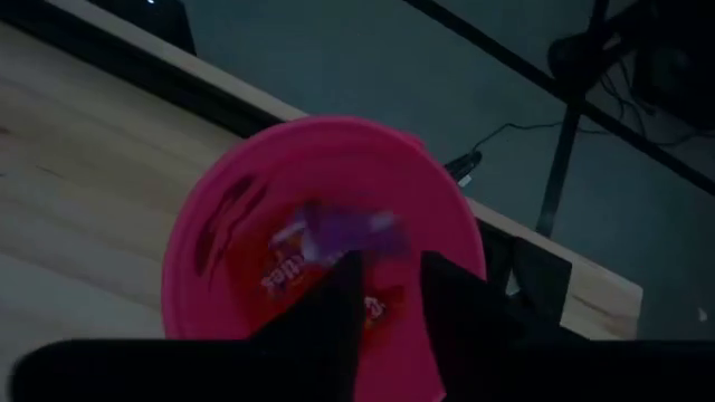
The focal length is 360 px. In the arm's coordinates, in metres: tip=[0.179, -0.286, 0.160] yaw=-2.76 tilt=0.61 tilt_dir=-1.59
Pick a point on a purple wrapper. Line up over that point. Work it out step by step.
Purple wrapper: pixel (349, 233)
Going straight down, the gripper lands at: (314, 270)
Gap right in the image ~ 0.016 m
Gap up in the image ~ 0.023 m
Image right, in the arm's axes = (cos(yaw), sin(yaw)) = (cos(-2.76), sin(-2.76)) = (-0.928, -0.372)
Image up, in the arm's axes = (-sin(yaw), cos(yaw)) = (0.372, -0.928)
Move = gap right * image right + gap up * image up = 0.016 * (-0.928, -0.372) + 0.023 * (0.372, -0.928) = (-0.006, -0.027) m
Goal = tip + move = (0.179, -0.286) + (-0.006, -0.027) = (0.173, -0.313) m
Length of the move = sqrt((-0.006)**2 + (-0.027)**2) = 0.028 m
Lined up before moving (within 0.02 m)? 0.028 >= 0.02, so no
